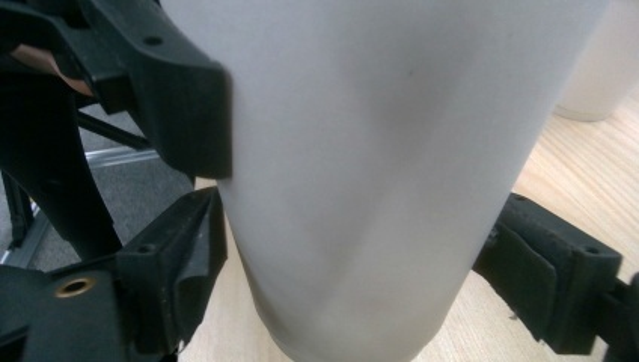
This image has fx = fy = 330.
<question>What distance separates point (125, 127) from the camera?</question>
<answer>135.2 centimetres</answer>
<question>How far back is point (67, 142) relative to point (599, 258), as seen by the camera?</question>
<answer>28.2 centimetres</answer>
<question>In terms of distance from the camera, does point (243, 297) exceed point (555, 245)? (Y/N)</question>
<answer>Y</answer>
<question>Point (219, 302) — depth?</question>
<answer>19.4 centimetres</answer>
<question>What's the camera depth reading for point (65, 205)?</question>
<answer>38.7 centimetres</answer>
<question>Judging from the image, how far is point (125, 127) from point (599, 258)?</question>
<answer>156.5 centimetres</answer>
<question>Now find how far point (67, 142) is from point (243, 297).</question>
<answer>28.9 centimetres</answer>
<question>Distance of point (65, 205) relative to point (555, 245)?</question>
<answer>47.5 centimetres</answer>
